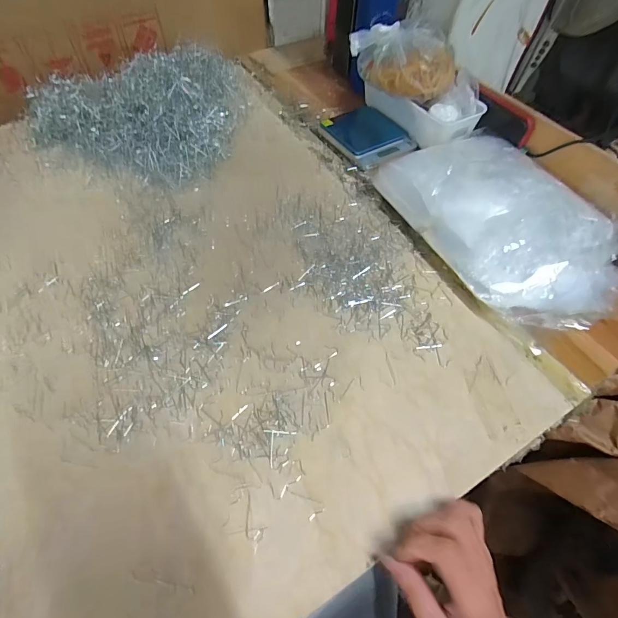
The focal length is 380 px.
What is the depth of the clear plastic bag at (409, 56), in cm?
56.2
